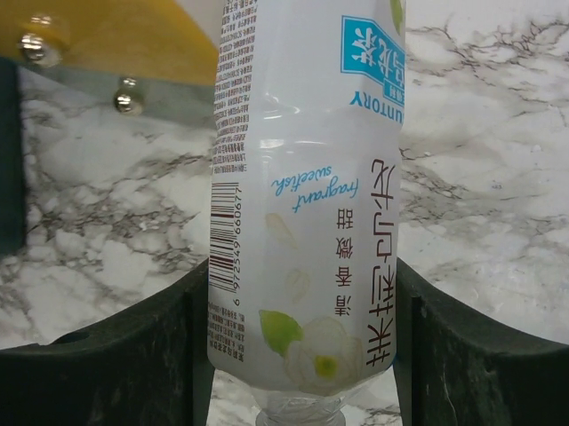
From the camera's point of view, which is nearer: the surface at (92, 284) or the bottle at (307, 195)? Answer: the bottle at (307, 195)
What's the depth to the surface at (188, 124)? Answer: 37.6 centimeters
Please determine how far apart the bottle at (307, 195) and the surface at (188, 124) are. Answer: 30.4 centimeters
Verify: the surface at (420, 381) has smaller depth from the camera than the surface at (44, 51). Return a boolean. Answer: true
Is it the case that the surface at (68, 229) lies farther from the camera than the surface at (113, 65)? Return a boolean. Answer: true
